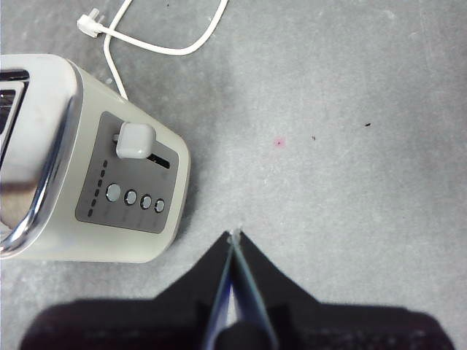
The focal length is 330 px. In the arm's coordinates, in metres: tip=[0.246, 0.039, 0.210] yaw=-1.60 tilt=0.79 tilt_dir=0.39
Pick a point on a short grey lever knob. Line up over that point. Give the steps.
Short grey lever knob: at (136, 139)
Spot straight below the gripper: (317, 268)
Gap right in the picture ~ -0.098 m
Gap up in the picture ~ 0.081 m
Picture right, in the arm's axes = (cos(yaw), sin(yaw)) = (cos(-1.60), sin(-1.60)) = (-0.029, -1.000)
Picture up, in the arm's axes = (-sin(yaw), cos(yaw)) = (1.000, -0.029)
Move = gap right * picture right + gap up * picture up = -0.098 * (-0.029, -1.000) + 0.081 * (1.000, -0.029) = (0.084, 0.096) m
Target = tip + move = (0.246, 0.039) + (0.084, 0.096) = (0.330, 0.135) m
Length of the move = sqrt(0.084**2 + 0.096**2) = 0.128 m
Lined up before the move (within 0.02 m)? 0.128 >= 0.02, so no
